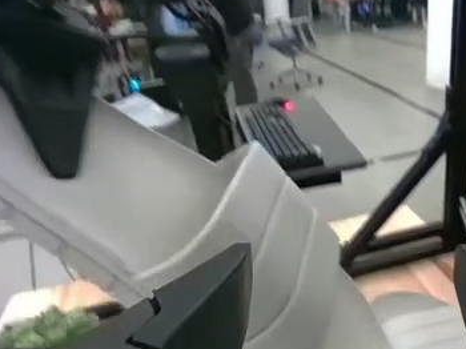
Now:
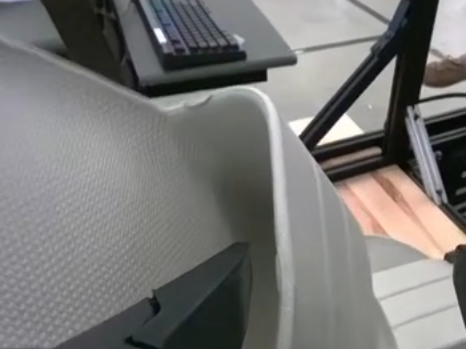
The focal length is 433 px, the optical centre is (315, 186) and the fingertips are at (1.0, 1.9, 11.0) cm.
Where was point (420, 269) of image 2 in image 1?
[444, 312]
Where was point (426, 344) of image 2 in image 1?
out of view
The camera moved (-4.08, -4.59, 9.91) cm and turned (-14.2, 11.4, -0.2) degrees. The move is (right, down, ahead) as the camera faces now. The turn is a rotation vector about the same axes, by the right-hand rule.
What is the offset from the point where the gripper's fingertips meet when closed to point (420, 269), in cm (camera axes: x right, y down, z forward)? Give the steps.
Match in image 1: (444, 312)
Lens distortion: small
Without the rotation = (444, 312) rotated by (14.2, -11.4, 0.2) degrees = (351, 199)
Disparity in y = 199 - 269 = -70 px
Pixels from centre = 199 - 186 = 13 px
Depth = (focal length × move down - pixels from centre × move ahead) / disparity = (433 × (-4.59) - 13 × 9.91) / (-70) = (-1987.47 - 128.83) / (-70) = -2116.3 / (-70) = 30.2 cm
Right of the camera = (x - centre x) × depth / focal length = (420 - 315) × 30.2 / 433 = 7.3 cm
Down from the camera = (y - centre y) × depth / focal length = (269 - 186) × 30.2 / 433 = 5.8 cm
Offset = (right, down, depth) - fingertips = (7.3, 5.8, 30.2) - (1.0, 1.9, 11.0) = (6.3, 3.9, 19.2) cm
If I closed now, would that point be between the fingertips? no
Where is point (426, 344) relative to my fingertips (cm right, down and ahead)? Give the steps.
Match in image 1: out of view, so can't triangulate
Estimated depth ≈ 25.1 cm
Right of the camera = (x - centre x) × depth / focal length = (426 - 315) × 25.1 / 433 = 6.4 cm
Down from the camera = (y - centre y) × depth / focal length = (344 - 186) × 25.1 / 433 = 9.2 cm
Offset = (right, down, depth) - fingertips = (6.4, 9.2, 25.1) - (1.0, 1.9, 11.0) = (5.4, 7.3, 14.1) cm
If I closed now, would that point be between the fingertips? no
